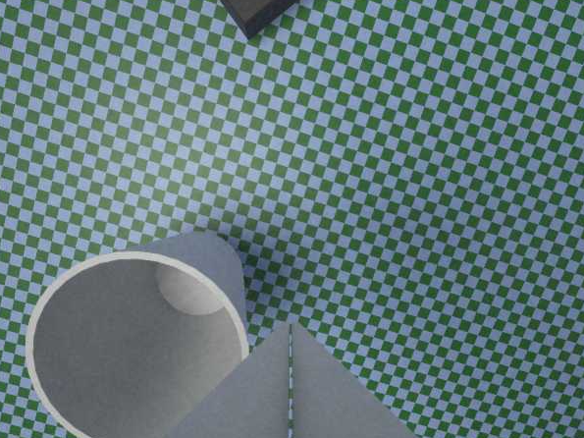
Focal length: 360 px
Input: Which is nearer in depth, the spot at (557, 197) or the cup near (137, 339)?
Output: the cup near (137, 339)
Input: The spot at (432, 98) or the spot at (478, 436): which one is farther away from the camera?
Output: the spot at (478, 436)
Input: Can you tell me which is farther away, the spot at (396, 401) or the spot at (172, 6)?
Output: the spot at (396, 401)
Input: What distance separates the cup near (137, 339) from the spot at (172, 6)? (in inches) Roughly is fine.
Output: 8 inches
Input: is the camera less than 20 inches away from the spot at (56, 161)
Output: yes
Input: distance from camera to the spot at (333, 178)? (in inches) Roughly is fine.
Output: 10 inches
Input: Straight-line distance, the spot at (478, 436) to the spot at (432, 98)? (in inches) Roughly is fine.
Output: 10 inches
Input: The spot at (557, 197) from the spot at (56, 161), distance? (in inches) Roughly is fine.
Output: 14 inches
